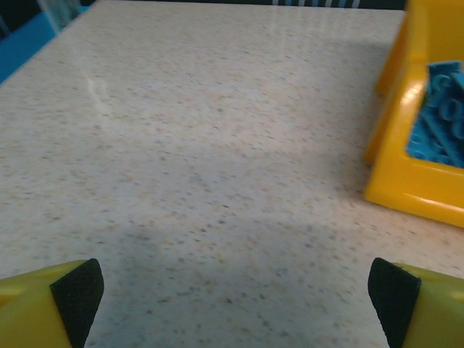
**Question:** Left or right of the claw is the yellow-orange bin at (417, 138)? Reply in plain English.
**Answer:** Horizontally, the yellow-orange bin at (417, 138) is offset from the gripper to the right.

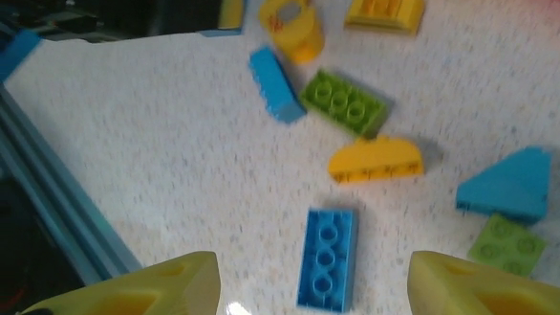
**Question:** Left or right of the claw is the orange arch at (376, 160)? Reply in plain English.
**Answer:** Horizontally, the orange arch at (376, 160) is offset from the gripper to the right.

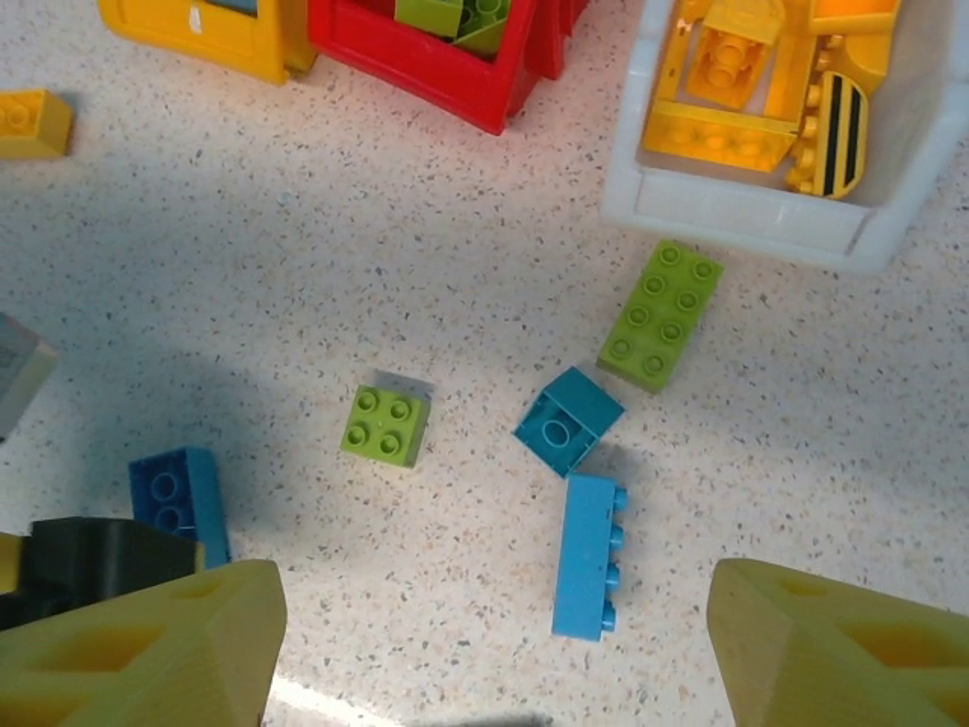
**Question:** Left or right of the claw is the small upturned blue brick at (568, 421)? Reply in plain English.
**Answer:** Horizontally, the small upturned blue brick at (568, 421) is offset from the gripper to the right.

